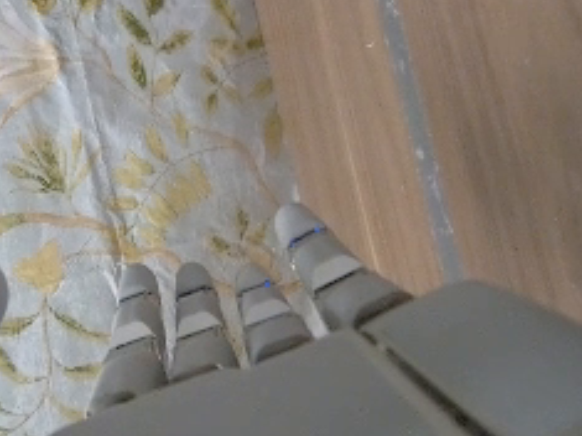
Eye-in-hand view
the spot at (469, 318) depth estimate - 0.08 meters
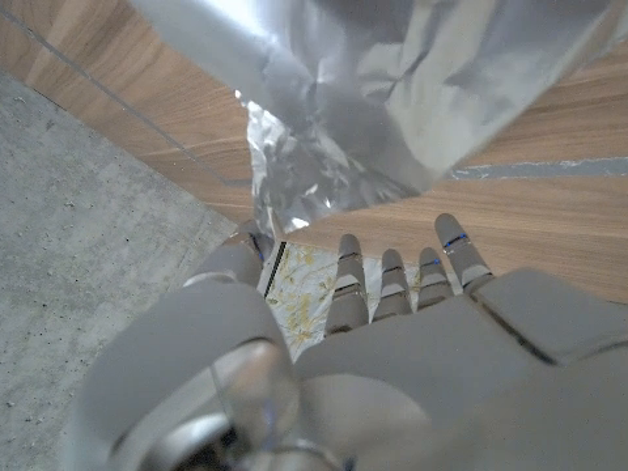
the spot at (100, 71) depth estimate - 0.39 meters
